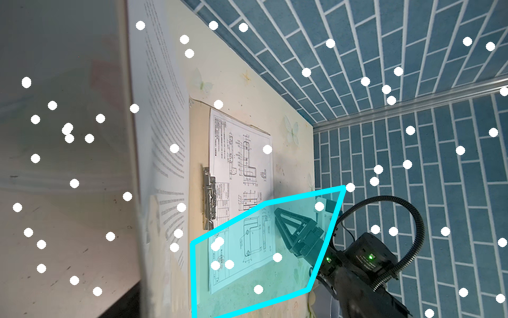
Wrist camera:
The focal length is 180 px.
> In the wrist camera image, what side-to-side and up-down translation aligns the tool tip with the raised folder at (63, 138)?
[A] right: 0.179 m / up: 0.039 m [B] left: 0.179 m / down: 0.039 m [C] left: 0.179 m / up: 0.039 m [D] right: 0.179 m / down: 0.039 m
C
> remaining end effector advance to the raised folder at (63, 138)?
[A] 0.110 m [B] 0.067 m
A
